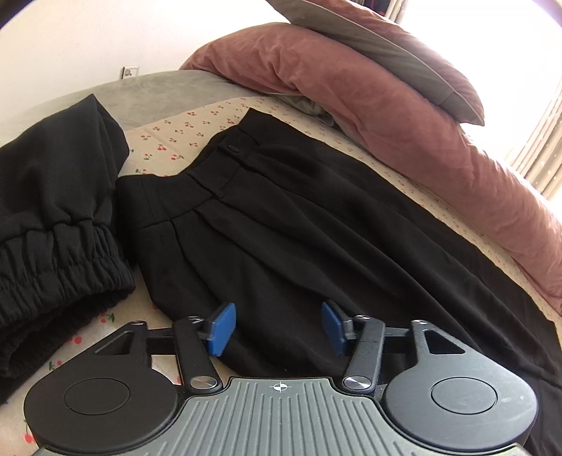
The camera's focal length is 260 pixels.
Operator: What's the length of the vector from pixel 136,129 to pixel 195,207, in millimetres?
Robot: 191 millimetres
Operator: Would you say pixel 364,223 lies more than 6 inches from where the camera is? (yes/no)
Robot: Yes
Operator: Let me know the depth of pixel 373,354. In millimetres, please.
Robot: 74 millimetres
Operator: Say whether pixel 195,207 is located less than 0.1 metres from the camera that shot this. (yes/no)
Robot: No
